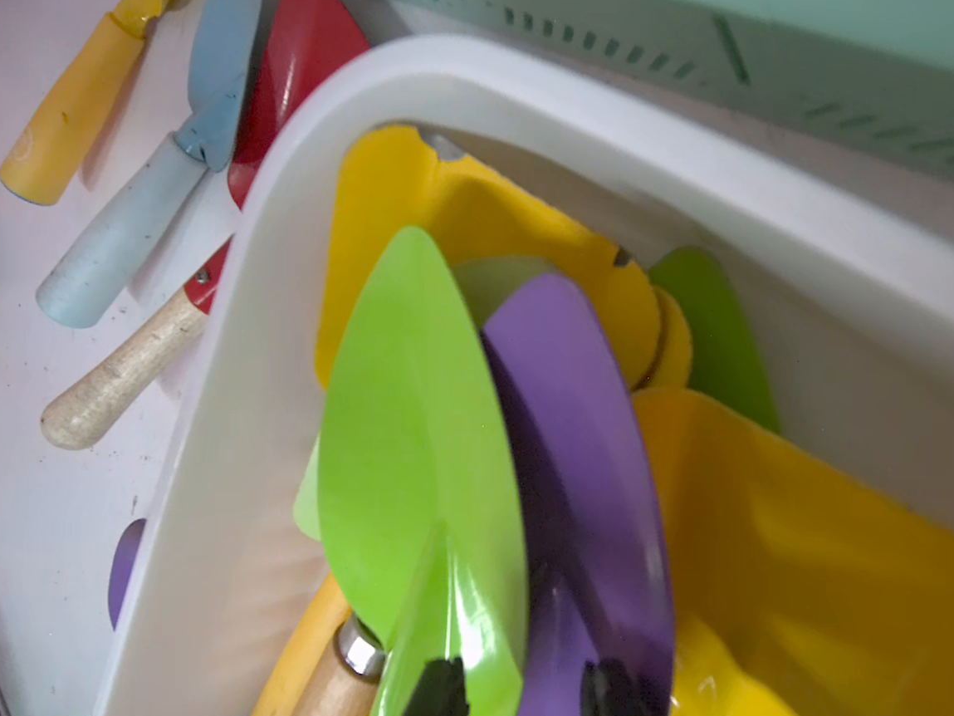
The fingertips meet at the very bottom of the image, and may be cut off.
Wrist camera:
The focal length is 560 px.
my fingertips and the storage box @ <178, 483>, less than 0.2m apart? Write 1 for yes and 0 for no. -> 1
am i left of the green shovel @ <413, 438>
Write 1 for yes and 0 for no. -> 0
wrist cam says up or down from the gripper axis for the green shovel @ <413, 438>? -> To be aimed dead at the green shovel @ <413, 438>, I should move in my camera view up.
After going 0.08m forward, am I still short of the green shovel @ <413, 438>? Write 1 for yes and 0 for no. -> 0
